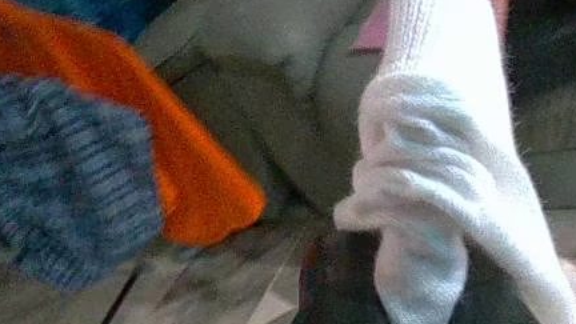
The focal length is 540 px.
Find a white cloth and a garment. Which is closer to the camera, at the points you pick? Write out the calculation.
White cloth: pixel (440, 174), depth ~ 7.1 cm
Garment: pixel (46, 190), depth ~ 79.4 cm
Depths: 7.1 < 79.4
Closer: white cloth
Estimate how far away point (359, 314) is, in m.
0.066
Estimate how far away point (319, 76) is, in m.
0.967
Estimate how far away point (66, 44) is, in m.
0.843
